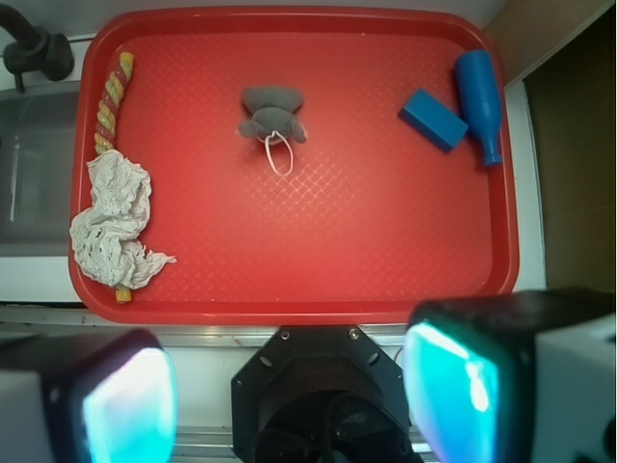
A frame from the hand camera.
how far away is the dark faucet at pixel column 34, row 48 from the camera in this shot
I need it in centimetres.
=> 28.8 cm from the camera.
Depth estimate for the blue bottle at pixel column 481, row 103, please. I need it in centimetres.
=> Depth: 29.5 cm.
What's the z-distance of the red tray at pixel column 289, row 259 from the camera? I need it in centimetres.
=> It's roughly 30.7 cm from the lens.
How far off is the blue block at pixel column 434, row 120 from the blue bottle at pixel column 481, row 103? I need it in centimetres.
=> 4.7 cm or so.
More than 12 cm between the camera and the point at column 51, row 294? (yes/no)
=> Yes
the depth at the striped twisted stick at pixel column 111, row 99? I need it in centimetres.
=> It's roughly 30.7 cm from the lens.
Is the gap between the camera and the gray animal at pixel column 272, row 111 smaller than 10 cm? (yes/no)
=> No
